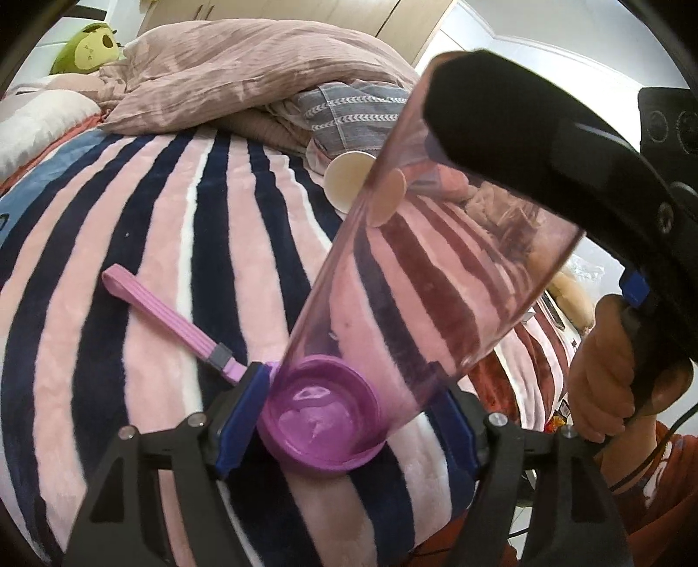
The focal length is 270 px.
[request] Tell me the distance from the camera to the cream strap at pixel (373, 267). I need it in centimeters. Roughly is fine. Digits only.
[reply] not in view
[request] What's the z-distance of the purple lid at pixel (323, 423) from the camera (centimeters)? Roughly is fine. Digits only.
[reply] 10
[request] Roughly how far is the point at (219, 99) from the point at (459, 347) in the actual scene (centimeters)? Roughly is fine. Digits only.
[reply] 50
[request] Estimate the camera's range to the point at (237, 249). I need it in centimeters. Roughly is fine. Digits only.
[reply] 20
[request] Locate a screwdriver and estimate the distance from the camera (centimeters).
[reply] not in view
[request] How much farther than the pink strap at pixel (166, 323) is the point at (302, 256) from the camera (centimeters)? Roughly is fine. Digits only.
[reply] 11
